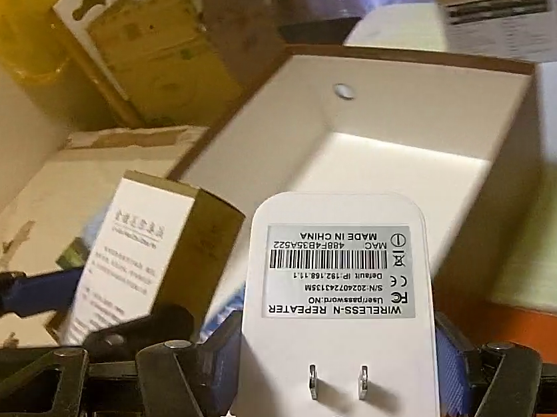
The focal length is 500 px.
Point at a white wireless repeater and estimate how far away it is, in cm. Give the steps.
Location: (340, 316)
Endpoints: (242, 325), (434, 328)
Apparent size = sqrt((434 - 242)^2 + (328 - 325)^2) = 192 px
Actual size: about 5.1 cm
Depth = focal length * actual size / apparent size = 500 * 5.1 / 192 = 13.3 cm
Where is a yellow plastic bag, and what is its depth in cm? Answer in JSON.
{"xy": [20, 3], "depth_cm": 111.3}
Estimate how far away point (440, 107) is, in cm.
42.4
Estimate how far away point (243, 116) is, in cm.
44.4
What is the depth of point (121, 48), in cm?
117.8
